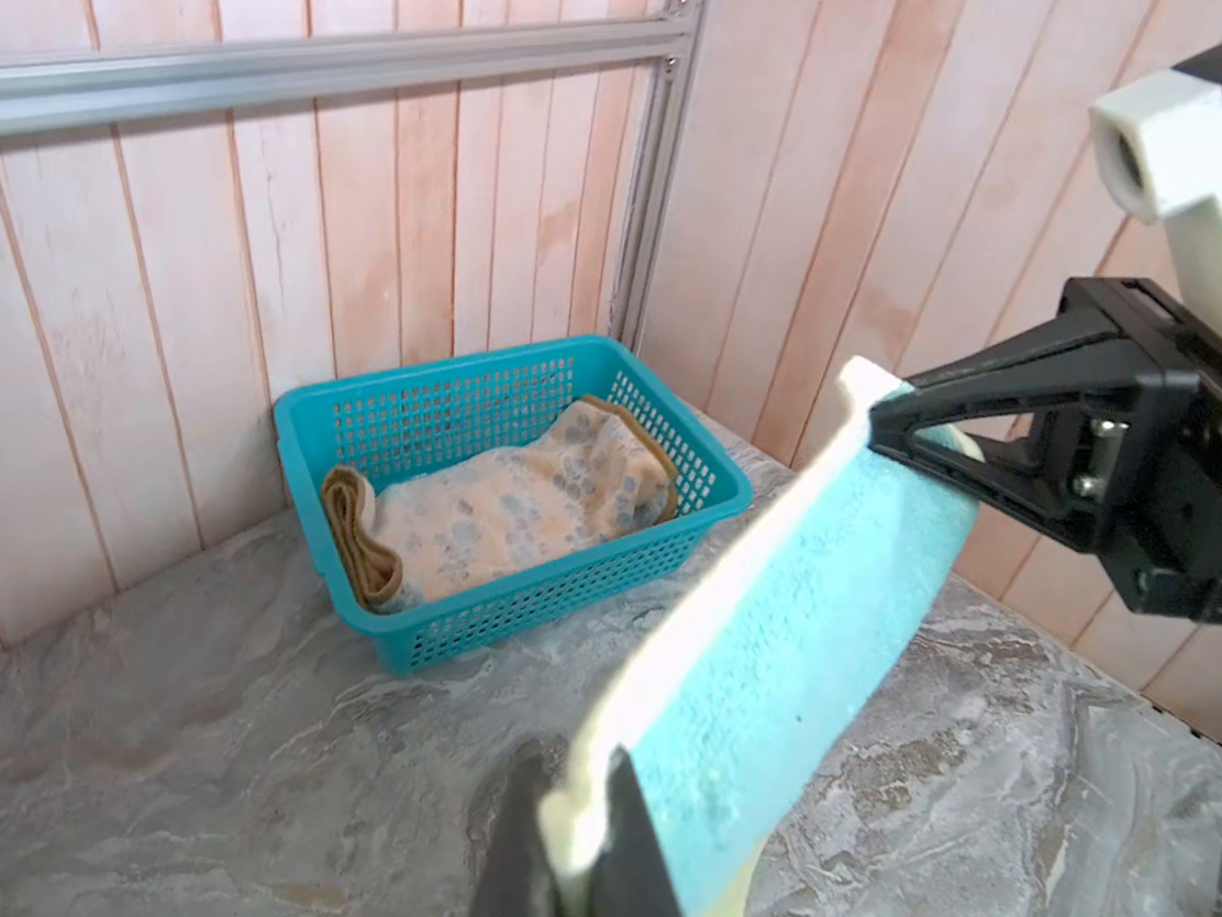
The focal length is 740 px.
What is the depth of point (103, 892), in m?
0.43
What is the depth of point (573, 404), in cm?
79.7
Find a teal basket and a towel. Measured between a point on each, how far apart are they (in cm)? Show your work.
Teal basket: pixel (398, 423), depth ≈ 70.2 cm
Towel: pixel (493, 516), depth ≈ 67.4 cm
Gap in the image plane ≈ 12.1 cm
Depth gap = 70.2 − 67.4 = 2.8 cm
Distance = √(gap in the image plane² + depth gap²) = √(12.1² + 2.8²) = 12.4 cm
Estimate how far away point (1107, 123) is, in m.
0.21
